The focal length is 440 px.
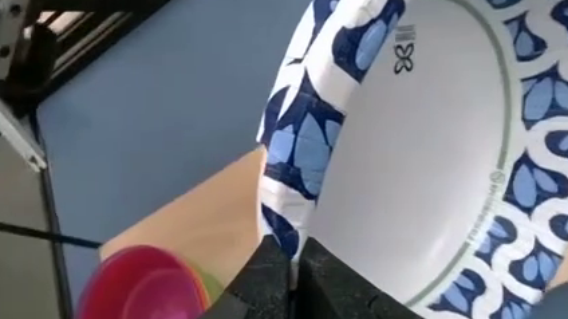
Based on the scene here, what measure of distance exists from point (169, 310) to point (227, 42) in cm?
30.7

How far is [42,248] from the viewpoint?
50.3cm

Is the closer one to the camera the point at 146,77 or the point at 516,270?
the point at 516,270

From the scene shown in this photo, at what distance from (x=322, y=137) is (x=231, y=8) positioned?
18.46 inches

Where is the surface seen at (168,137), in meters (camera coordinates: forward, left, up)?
(0.488, 0.133, 0.025)

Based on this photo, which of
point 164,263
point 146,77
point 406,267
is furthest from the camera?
point 146,77

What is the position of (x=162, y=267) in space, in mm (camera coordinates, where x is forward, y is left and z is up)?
(352, 102, -90)

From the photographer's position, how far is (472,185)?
0.18 metres

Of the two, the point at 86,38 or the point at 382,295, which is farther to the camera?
the point at 86,38

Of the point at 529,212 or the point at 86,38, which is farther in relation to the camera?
the point at 86,38

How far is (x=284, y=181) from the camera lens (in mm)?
92

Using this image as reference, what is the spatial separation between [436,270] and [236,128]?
309 mm

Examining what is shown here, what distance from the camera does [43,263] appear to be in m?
0.49

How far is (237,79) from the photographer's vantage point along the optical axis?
1.571 feet

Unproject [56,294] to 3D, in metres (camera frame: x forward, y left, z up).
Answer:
(0.469, 0.261, -0.155)

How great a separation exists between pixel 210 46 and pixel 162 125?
110 mm

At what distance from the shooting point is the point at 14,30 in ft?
0.66

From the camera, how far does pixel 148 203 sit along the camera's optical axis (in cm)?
46.3

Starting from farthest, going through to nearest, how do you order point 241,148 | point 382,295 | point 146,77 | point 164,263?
1. point 146,77
2. point 241,148
3. point 164,263
4. point 382,295

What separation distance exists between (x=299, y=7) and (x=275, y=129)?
42.2 cm

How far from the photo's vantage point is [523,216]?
18.3 cm

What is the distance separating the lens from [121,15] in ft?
1.90

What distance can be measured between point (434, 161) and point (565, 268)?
17.1 cm
